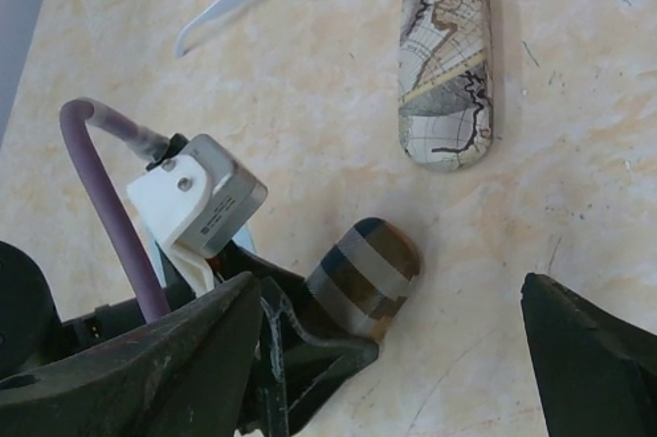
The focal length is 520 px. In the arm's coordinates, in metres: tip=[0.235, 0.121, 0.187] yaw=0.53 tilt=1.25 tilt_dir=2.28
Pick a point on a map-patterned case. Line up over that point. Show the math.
Map-patterned case: at (444, 39)
Where the gripper would land: (548, 336)
Gap right in the picture ≈ -0.040 m
Gap up in the picture ≈ 0.188 m
Picture right, in the arm's axes = (cos(yaw), sin(yaw)) = (cos(0.53), sin(0.53)) = (0.863, 0.506)
Picture up, in the arm's axes = (-sin(yaw), cos(yaw)) = (-0.506, 0.863)
Move = gap right × picture right + gap up × picture up = -0.040 × (0.863, 0.506) + 0.188 × (-0.506, 0.863) = (-0.130, 0.142) m
Target = tip + move = (0.235, 0.121) + (-0.130, 0.142) = (0.105, 0.263) m
Distance to move = √((-0.130)² + 0.142²) = 0.193 m
Already lined up (within 0.02 m)? 0.193 ≥ 0.02, so no
